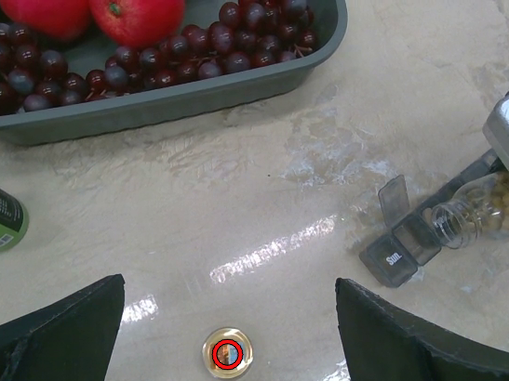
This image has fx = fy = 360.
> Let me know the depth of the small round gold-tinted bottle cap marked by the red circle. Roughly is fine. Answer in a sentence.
In this image, the depth of the small round gold-tinted bottle cap marked by the red circle is roughly 27 centimetres.
